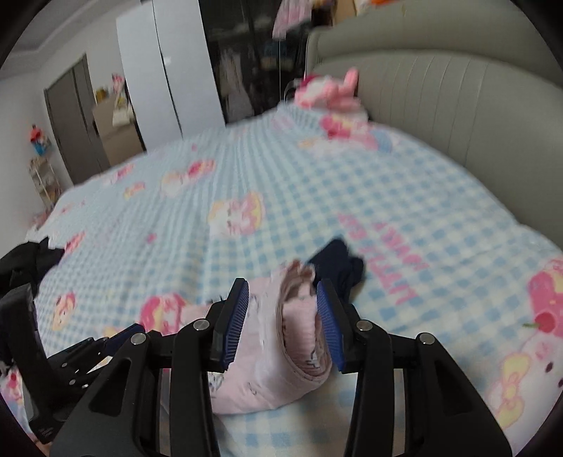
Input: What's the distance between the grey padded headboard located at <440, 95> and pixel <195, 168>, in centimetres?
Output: Looks like 77.6 centimetres.
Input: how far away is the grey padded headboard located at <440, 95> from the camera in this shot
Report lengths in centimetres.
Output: Around 30.5 centimetres.
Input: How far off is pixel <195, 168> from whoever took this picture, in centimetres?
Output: 71.5 centimetres or so.
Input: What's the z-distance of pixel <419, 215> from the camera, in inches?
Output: Roughly 10.3 inches from the viewpoint.
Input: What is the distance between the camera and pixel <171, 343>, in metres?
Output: Roughly 0.067 metres from the viewpoint.
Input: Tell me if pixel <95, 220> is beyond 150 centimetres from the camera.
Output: no
